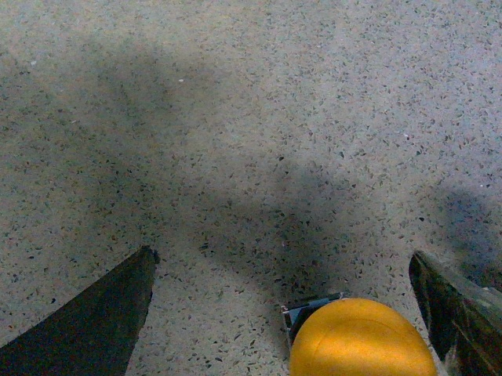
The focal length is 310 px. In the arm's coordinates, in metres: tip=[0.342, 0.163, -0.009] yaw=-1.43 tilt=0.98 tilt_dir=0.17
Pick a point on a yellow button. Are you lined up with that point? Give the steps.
Yellow button: pixel (361, 338)
Spot straight below the gripper: (269, 288)
Gap right in the image ≈ 0.020 m
Gap up in the image ≈ -0.024 m
Image right, in the arm's axes = (cos(yaw), sin(yaw)) = (cos(-1.43), sin(-1.43)) = (0.140, -0.990)
Image up, in the arm's axes = (-sin(yaw), cos(yaw)) = (0.990, 0.140)
Move = gap right · image right + gap up · image up = 0.020 · (0.140, -0.990) + (-0.024) · (0.990, 0.140) = (-0.021, -0.023) m
Goal = tip + move = (0.342, 0.163) + (-0.021, -0.023) = (0.321, 0.140) m
Distance to move = √((-0.021)² + (-0.023)²) = 0.031 m
Lined up (within 0.02 m)? 0.031 ≥ 0.02, so no
